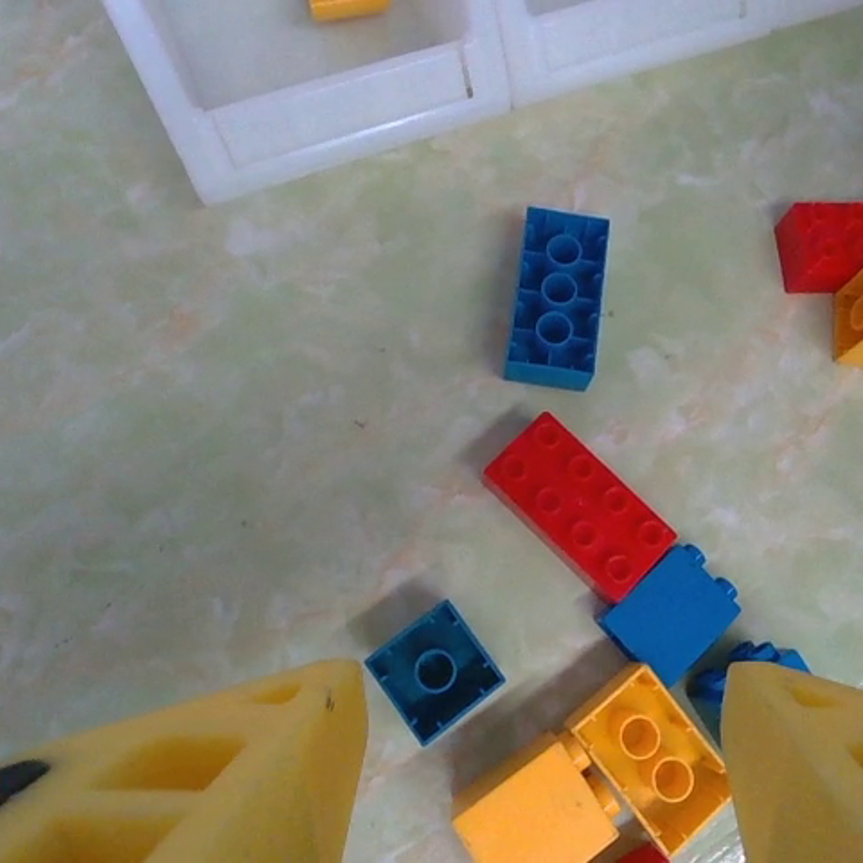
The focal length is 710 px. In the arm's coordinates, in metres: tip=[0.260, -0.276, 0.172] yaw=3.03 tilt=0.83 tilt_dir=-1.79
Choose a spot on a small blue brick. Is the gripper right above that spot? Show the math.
Small blue brick: at (432, 671)
Where the gripper would land: (495, 655)
Gap right in the picture ~ -0.021 m
Gap up in the picture ~ -0.005 m
Picture right, in the arm's axes = (cos(yaw), sin(yaw)) = (cos(3.03), sin(3.03)) = (-0.994, 0.111)
Picture up, in the arm's axes = (-sin(yaw), cos(yaw)) = (-0.111, -0.994)
Move = gap right * picture right + gap up * picture up = -0.021 * (-0.994, 0.111) + (-0.005) * (-0.111, -0.994) = (0.021, 0.003) m
Goal = tip + move = (0.260, -0.276) + (0.021, 0.003) = (0.281, -0.273) m
Length of the move = sqrt(0.021**2 + 0.003**2) = 0.021 m
Lined up (within 0.02 m)? 0.021 >= 0.02, so no
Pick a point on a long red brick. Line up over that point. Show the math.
Long red brick: at (581, 506)
Where the gripper would land: (495, 655)
Gap right in the picture ~ 0.028 m
Gap up in the picture ~ 0.049 m
Picture right, in the arm's axes = (cos(yaw), sin(yaw)) = (cos(3.03), sin(3.03)) = (-0.994, 0.111)
Picture up, in the arm's axes = (-sin(yaw), cos(yaw)) = (-0.111, -0.994)
Move = gap right * picture right + gap up * picture up = 0.028 * (-0.994, 0.111) + 0.049 * (-0.111, -0.994) = (-0.033, -0.046) m
Goal = tip + move = (0.260, -0.276) + (-0.033, -0.046) = (0.227, -0.322) m
Length of the move = sqrt((-0.033)**2 + (-0.046)**2) = 0.057 m
Lined up before the move (within 0.02 m)? 0.057 >= 0.02, so no
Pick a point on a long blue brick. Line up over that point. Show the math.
Long blue brick: at (558, 297)
Where the gripper would land: (495, 655)
Gap right in the picture ~ 0.020 m
Gap up in the picture ~ 0.129 m
Picture right, in the arm's axes = (cos(yaw), sin(yaw)) = (cos(3.03), sin(3.03)) = (-0.994, 0.111)
Picture up, in the arm's axes = (-sin(yaw), cos(yaw)) = (-0.111, -0.994)
Move = gap right * picture right + gap up * picture up = 0.020 * (-0.994, 0.111) + 0.129 * (-0.111, -0.994) = (-0.034, -0.126) m
Goal = tip + move = (0.260, -0.276) + (-0.034, -0.126) = (0.226, -0.402) m
Length of the move = sqrt((-0.034)**2 + (-0.126)**2) = 0.131 m
Lined up before the move (within 0.02 m)? 0.131 >= 0.02, so no
